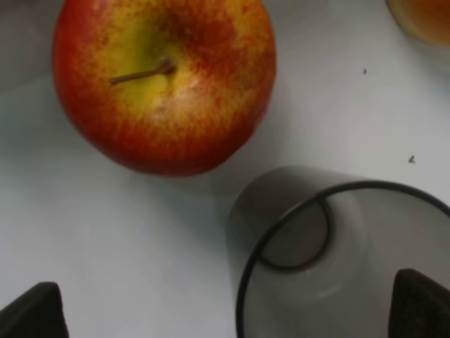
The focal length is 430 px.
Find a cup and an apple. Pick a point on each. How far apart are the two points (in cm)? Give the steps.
Cup: pixel (309, 239), depth ≈ 23.4 cm
Apple: pixel (164, 80), depth ≈ 14.1 cm
Offset in the image plane ≈ 9.3 cm
Depth offset = 23.4 - 14.1 = 9.3 cm
Straight-line distance = sqrt(offset in the image plane^2 + depth offset^2) = sqrt(9.3^2 + 9.3^2) = 13.2 cm
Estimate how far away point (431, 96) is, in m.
0.233
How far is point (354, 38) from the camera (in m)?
0.223
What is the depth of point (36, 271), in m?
0.216
